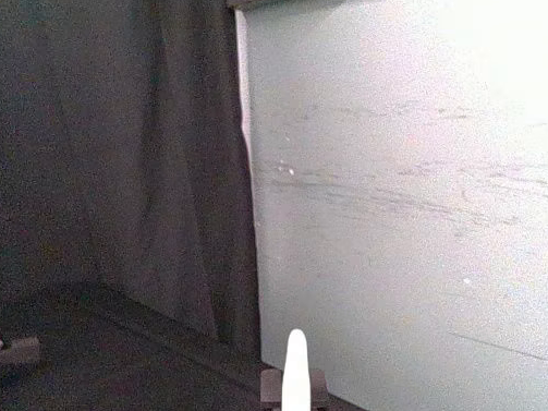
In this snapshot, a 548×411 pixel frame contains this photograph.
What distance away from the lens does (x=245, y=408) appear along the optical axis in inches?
16.86

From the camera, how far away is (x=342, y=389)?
0.816 metres

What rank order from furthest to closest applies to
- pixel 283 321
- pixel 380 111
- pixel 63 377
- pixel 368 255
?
1. pixel 283 321
2. pixel 368 255
3. pixel 380 111
4. pixel 63 377

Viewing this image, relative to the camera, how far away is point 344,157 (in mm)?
730

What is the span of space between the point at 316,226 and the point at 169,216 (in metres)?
0.283

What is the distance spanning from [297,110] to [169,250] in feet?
1.192

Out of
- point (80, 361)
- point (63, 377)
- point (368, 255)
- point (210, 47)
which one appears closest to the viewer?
point (63, 377)

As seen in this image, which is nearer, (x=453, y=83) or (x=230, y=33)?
(x=453, y=83)

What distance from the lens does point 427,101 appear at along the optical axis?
2.057ft

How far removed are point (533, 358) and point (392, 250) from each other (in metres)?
0.243

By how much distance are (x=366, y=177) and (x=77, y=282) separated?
55.2 cm

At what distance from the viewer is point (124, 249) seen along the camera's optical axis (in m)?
0.806

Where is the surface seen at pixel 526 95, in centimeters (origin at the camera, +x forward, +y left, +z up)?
(54.9, -31.8, 13.8)

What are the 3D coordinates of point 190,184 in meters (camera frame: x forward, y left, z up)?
(0.831, 0.163, 0.040)

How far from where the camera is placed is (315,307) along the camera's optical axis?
2.708 ft

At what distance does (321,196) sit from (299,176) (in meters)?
0.061

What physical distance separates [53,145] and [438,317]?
68.6cm

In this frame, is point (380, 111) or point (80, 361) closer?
point (80, 361)

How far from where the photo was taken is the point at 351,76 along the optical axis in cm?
69.6

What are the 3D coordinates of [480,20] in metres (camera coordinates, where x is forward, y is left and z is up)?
(0.566, -0.267, 0.239)

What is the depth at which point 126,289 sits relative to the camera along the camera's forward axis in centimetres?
81.9

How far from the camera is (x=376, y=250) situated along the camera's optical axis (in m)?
0.722
